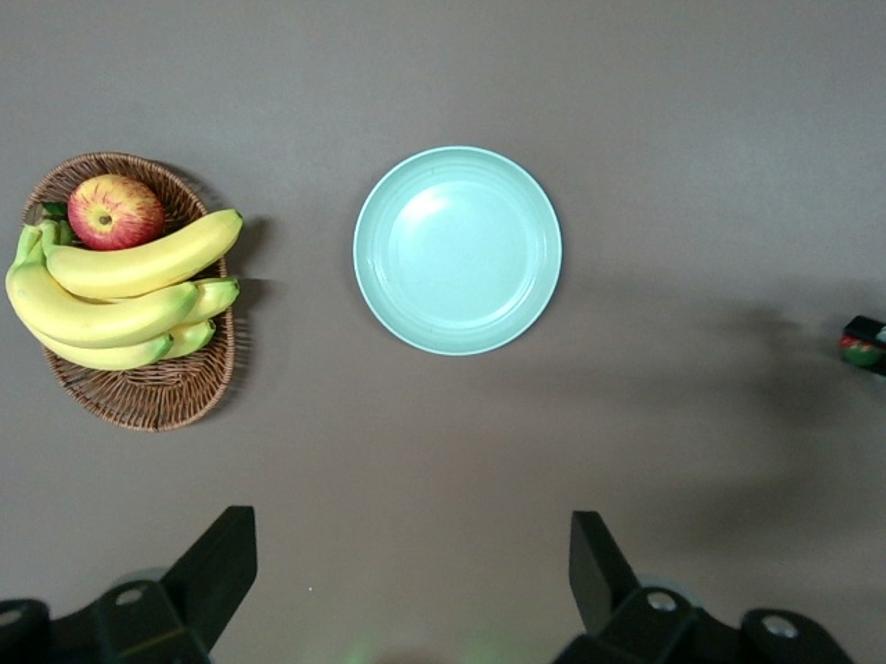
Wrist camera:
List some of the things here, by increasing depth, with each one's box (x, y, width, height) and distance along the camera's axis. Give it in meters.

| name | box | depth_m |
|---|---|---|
| yellow banana | [6, 227, 192, 122] | 0.461 |
| red apple | [68, 174, 97, 76] | 0.467 |
| yellow banana | [43, 209, 201, 90] | 0.469 |
| yellow banana | [29, 328, 144, 43] | 0.488 |
| yellow banana | [87, 277, 152, 48] | 0.493 |
| yellow banana | [162, 320, 54, 40] | 0.511 |
| turquoise plate | [353, 147, 209, 209] | 0.532 |
| brown wicker basket | [25, 152, 210, 280] | 0.572 |

